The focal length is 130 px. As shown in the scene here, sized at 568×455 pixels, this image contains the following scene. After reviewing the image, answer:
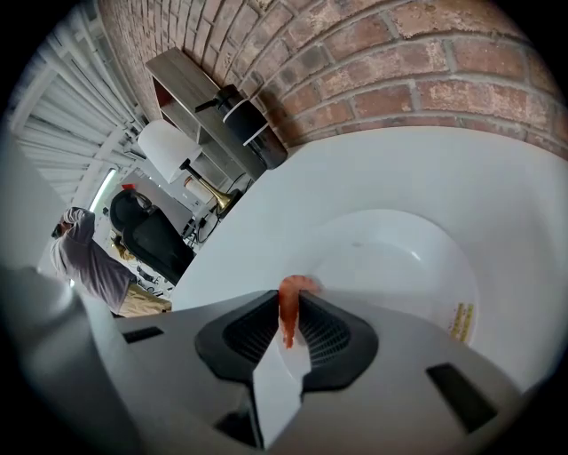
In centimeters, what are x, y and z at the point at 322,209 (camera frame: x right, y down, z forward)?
(4.8, -2.2, 16.7)

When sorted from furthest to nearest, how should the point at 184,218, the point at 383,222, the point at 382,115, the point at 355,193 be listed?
the point at 184,218 → the point at 382,115 → the point at 355,193 → the point at 383,222

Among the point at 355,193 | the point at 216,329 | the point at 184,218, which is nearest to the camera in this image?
the point at 216,329

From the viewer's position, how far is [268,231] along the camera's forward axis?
20.9 cm

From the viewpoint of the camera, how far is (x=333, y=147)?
249 millimetres

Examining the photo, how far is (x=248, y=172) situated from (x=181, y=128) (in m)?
0.420

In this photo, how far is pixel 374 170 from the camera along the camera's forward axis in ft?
0.493

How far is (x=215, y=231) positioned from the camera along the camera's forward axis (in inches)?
14.32

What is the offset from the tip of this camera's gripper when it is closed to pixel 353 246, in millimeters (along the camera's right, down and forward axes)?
(66, -35, 2)

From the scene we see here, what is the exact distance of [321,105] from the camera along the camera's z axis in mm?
227

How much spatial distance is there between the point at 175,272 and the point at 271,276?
0.728 m

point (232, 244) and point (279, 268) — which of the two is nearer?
point (279, 268)

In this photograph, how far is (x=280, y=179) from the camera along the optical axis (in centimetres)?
29.7

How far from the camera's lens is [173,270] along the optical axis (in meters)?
0.568

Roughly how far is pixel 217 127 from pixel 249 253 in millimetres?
416

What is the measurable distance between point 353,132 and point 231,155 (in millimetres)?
370

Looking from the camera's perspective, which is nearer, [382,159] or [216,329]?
[216,329]

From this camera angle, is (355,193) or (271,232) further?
(271,232)

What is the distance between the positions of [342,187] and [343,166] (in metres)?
0.052

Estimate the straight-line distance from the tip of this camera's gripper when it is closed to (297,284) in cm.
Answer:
1.8

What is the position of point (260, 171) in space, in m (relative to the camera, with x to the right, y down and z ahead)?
(-0.092, -0.201, 0.471)

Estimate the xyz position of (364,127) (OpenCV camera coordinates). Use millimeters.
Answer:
(161, -201, 214)

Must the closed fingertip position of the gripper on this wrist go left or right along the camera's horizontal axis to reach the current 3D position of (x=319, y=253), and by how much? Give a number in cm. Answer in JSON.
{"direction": "right", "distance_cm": 3.9}

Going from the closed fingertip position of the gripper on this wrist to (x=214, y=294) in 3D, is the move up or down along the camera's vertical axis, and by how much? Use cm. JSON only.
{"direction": "down", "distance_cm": 6.3}

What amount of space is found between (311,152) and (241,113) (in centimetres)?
19.2

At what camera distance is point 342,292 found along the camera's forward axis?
0.315 feet

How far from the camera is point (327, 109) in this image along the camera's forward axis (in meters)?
0.230
